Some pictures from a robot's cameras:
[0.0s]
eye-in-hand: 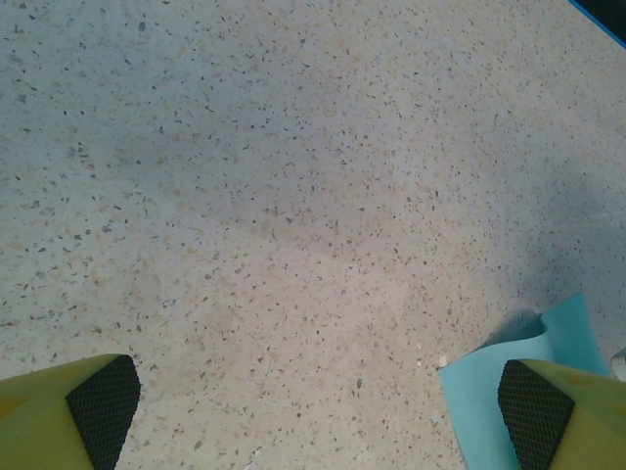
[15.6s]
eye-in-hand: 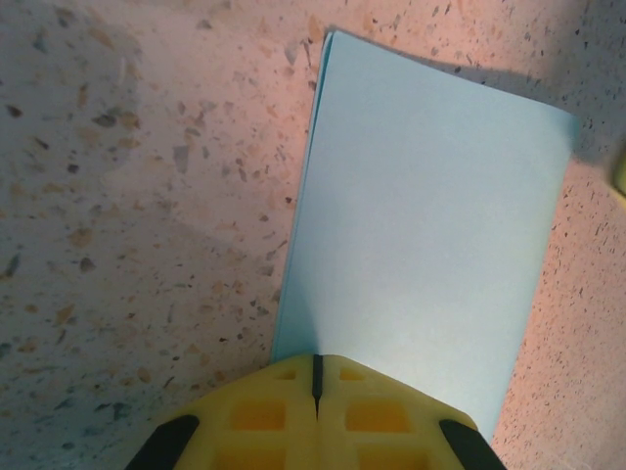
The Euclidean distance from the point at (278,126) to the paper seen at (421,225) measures 51 millimeters.
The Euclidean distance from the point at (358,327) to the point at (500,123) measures 72 millimeters.
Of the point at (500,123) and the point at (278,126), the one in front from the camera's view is the point at (278,126).
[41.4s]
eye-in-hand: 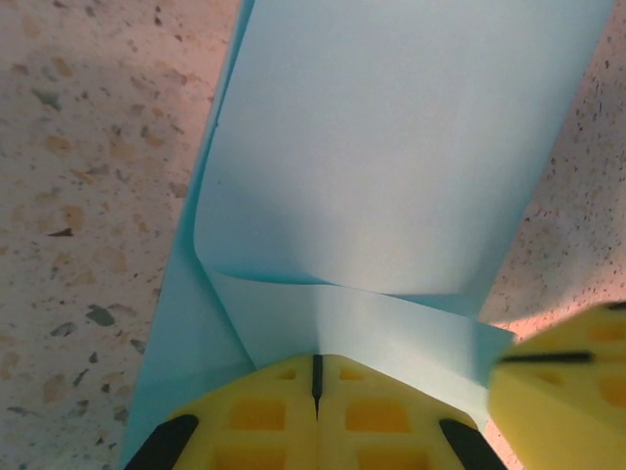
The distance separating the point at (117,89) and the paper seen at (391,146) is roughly 58 millimeters.
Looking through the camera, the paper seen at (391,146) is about 90 millimeters away.
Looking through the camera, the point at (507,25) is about 98 millimeters away.
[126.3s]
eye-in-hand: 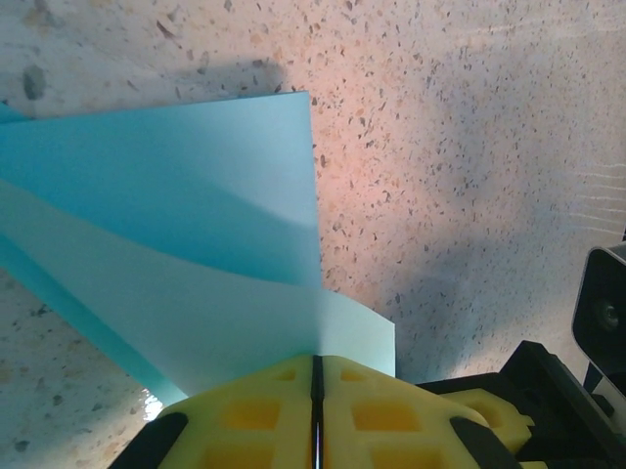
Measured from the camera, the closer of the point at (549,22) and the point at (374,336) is the point at (374,336).
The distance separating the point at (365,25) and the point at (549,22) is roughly 161 millimeters.
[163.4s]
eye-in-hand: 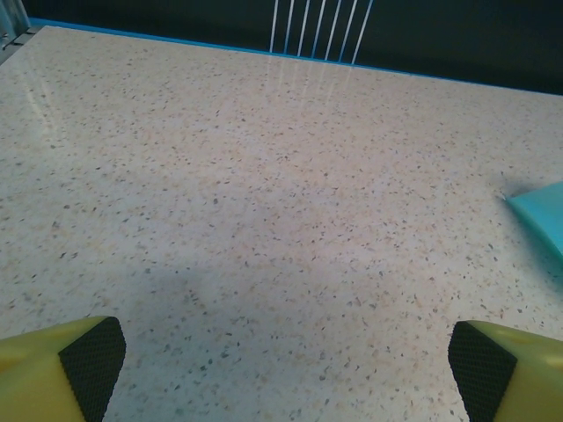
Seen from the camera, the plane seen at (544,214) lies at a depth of 264 millimeters.
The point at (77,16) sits 415 millimeters from the camera.
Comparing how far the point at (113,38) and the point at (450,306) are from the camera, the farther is the point at (113,38).
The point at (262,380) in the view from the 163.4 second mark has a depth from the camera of 176 millimeters.
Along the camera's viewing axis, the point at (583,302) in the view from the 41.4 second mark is 158 millimeters out.
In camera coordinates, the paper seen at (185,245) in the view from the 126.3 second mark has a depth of 87 millimeters.
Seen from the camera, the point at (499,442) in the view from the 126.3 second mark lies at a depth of 57 millimeters.
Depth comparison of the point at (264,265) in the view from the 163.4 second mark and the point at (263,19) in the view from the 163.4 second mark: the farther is the point at (263,19) in the view from the 163.4 second mark.
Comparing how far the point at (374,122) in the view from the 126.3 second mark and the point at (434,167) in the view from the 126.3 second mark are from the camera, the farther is the point at (434,167) in the view from the 126.3 second mark.
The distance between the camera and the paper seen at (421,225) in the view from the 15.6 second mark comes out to 103 millimeters.
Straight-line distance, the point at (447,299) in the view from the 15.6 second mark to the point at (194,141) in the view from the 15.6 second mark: 92 millimeters.
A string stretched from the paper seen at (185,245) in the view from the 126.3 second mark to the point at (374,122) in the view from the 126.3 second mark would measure 76 millimeters.
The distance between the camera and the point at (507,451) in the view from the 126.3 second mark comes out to 55 millimeters.
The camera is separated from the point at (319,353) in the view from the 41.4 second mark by 94 millimeters.
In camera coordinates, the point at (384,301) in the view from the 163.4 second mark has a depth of 216 millimeters.
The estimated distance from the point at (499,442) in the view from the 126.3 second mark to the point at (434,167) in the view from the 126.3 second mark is 120 millimeters.
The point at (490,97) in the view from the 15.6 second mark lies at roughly 105 millimeters from the camera.
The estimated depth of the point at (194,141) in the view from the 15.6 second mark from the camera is 64 millimeters.
